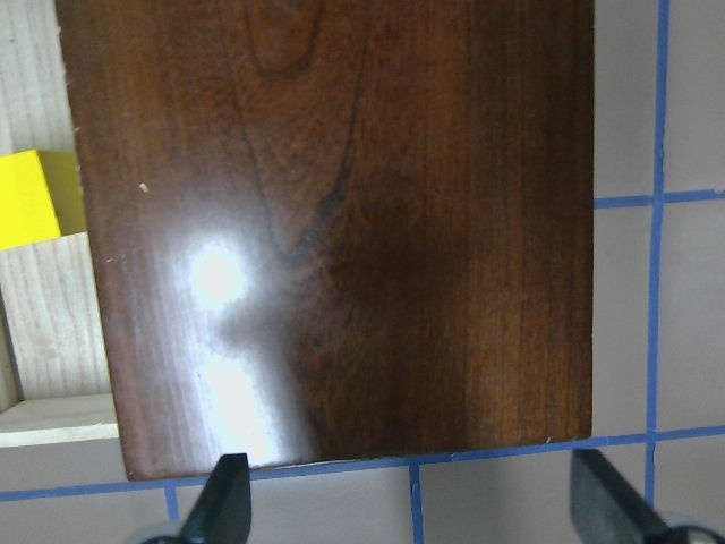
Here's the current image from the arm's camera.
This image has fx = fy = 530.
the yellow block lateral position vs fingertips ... Left by 19.7 centimetres.
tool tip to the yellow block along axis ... 14.5 centimetres.
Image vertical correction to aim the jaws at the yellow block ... Up.
